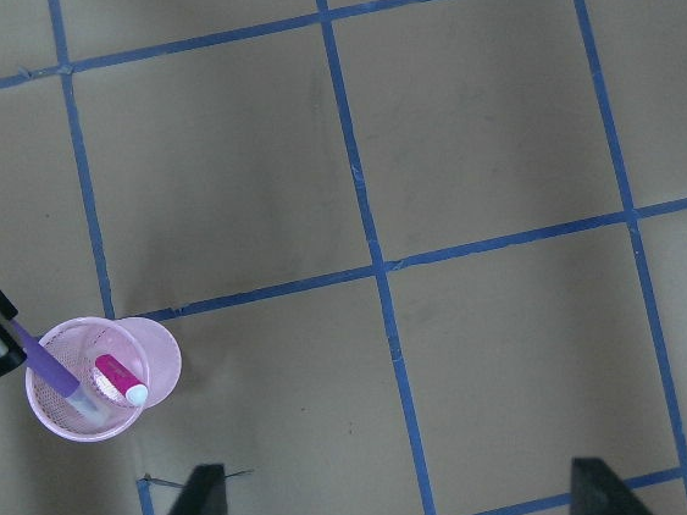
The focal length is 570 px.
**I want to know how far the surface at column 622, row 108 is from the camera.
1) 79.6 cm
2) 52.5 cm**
2)

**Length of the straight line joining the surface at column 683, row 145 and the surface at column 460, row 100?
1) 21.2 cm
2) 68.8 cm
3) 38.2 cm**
1)

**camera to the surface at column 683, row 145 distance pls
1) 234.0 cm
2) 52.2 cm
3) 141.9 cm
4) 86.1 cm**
2)

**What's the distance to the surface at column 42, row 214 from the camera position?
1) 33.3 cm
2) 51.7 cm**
2)

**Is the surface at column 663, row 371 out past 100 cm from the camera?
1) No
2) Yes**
1)

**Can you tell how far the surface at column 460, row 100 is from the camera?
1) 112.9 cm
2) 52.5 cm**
2)

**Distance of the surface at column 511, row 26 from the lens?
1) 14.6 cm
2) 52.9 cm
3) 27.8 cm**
2)

